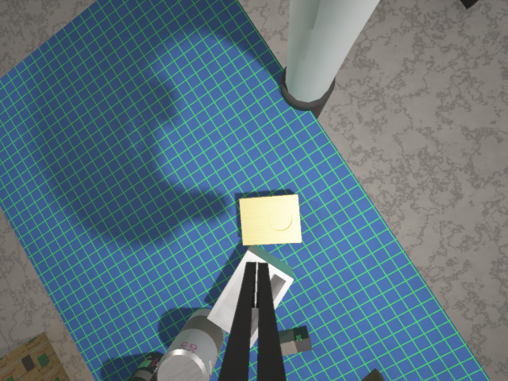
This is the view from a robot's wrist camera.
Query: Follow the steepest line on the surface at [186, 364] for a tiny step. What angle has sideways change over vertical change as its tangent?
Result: 90°
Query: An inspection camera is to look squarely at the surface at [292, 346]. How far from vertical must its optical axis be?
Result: 1°
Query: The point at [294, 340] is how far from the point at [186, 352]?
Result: 169 millimetres
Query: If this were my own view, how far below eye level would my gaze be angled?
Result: 83°
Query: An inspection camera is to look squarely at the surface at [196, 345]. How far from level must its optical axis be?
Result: 0°
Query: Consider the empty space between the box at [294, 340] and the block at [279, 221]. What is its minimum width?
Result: 156 millimetres
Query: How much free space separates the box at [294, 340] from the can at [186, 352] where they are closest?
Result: 94 millimetres
